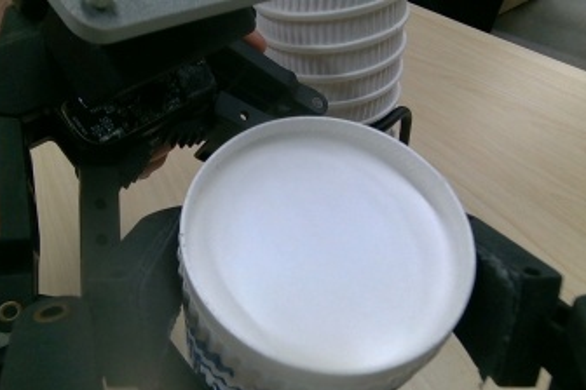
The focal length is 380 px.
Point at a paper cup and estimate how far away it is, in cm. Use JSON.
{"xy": [274, 312], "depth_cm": 6.7}
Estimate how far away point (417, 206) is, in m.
0.080
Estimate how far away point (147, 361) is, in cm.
7.1
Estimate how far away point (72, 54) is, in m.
0.100
